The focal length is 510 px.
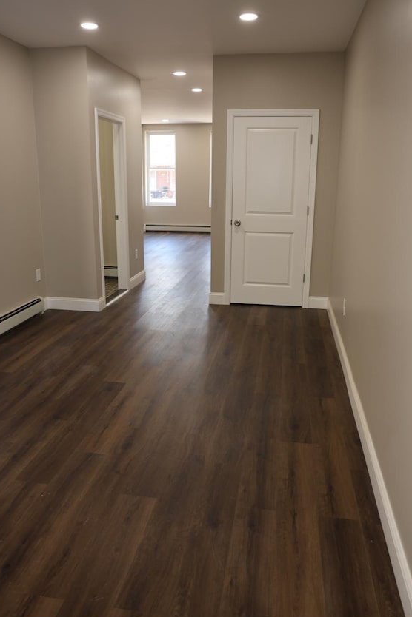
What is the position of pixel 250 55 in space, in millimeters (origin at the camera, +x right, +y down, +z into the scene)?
(445, -2520, 5009)

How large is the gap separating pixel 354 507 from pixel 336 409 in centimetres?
100

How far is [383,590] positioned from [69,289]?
435cm

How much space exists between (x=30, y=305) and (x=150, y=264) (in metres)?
3.36

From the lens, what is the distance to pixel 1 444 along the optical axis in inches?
110

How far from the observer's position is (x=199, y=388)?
352cm

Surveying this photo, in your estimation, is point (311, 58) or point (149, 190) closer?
point (311, 58)

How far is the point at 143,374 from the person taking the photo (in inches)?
148

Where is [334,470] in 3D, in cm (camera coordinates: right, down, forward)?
(65, 82, 256)

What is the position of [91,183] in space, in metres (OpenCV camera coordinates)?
(-1.14, -1.25, 5.03)

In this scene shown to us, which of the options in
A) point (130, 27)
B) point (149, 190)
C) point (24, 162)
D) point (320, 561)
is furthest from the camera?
point (149, 190)

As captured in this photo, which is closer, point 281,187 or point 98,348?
point 98,348

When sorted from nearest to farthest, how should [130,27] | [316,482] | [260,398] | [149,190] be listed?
[316,482]
[260,398]
[130,27]
[149,190]

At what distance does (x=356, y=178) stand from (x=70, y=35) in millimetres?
2755

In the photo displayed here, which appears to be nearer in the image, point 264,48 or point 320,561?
point 320,561

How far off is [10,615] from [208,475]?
1073 mm

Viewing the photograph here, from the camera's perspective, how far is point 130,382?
363 centimetres

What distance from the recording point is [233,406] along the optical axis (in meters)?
3.25

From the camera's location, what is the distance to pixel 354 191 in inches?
147

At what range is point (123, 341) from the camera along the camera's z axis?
177 inches

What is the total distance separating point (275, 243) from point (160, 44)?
2243 mm

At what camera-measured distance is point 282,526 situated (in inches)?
84.9

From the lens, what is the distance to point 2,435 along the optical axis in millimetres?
2889
